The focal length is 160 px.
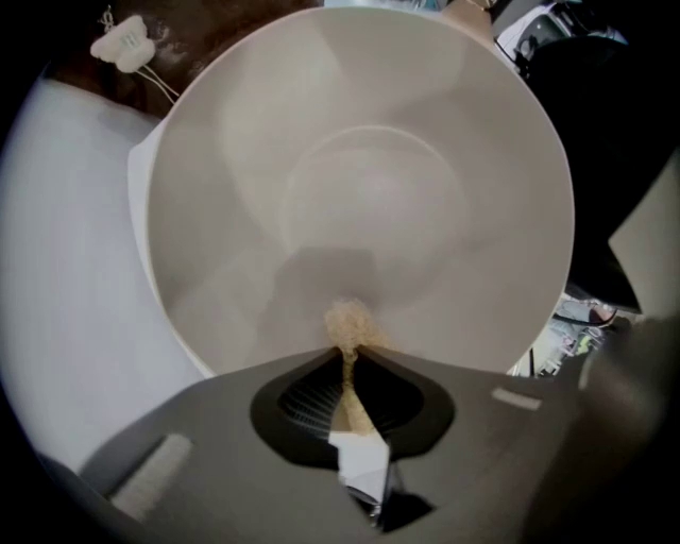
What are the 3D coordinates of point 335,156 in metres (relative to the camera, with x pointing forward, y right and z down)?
(0.127, -0.006, -0.103)

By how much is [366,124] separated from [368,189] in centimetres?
6.9

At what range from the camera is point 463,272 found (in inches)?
5.28

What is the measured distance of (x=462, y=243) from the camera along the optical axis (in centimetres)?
13.4

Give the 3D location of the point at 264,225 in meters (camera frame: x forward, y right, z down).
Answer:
(0.133, -0.070, -0.040)

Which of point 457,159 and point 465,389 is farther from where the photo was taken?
point 457,159

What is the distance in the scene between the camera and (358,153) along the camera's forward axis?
0.418ft

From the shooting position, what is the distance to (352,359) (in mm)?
97

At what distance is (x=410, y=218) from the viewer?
136 mm

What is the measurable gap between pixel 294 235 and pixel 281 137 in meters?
0.094

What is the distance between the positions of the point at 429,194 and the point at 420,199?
1.2cm

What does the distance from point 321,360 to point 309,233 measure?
10.3cm

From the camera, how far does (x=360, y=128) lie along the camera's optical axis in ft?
0.400

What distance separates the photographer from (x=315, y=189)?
0.132 metres

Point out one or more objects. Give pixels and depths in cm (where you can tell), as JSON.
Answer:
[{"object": "thin beige scrubber", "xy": [349, 320]}, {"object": "pan", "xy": [361, 182], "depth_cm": 13.2}]

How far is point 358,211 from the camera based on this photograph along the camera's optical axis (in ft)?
0.446
